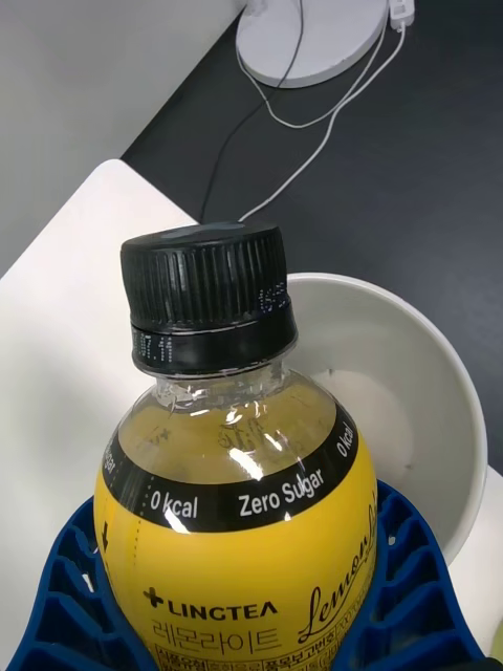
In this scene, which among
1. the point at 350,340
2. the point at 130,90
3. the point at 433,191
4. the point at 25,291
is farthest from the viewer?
the point at 130,90

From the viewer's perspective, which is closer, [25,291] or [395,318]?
[395,318]

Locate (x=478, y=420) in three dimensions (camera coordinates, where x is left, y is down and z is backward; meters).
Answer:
(-0.125, 0.044, -0.221)

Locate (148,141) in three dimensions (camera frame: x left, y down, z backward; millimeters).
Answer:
(401, -804, -1658)

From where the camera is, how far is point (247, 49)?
5.127 feet

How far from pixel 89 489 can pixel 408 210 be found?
1132mm

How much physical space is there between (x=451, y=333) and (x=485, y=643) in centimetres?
84.2

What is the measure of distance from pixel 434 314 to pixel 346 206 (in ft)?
1.442

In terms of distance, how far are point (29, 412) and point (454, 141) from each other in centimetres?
134.3

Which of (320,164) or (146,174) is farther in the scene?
(146,174)

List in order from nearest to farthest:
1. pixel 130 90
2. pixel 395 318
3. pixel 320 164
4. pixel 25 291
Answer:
pixel 395 318 → pixel 25 291 → pixel 320 164 → pixel 130 90

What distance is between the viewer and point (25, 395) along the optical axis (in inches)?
24.47

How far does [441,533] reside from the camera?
0.229 meters

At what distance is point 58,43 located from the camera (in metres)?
1.263

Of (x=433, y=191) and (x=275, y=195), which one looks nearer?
(x=433, y=191)

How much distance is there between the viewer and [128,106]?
5.124 ft

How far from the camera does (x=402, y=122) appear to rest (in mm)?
1310

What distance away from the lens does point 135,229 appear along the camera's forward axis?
2.061 ft

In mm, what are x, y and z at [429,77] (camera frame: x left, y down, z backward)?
(-592, -854, -1323)

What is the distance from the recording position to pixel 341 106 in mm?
1402

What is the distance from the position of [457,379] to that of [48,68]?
1.561 meters

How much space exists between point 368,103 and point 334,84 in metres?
0.158

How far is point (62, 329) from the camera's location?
0.628 m
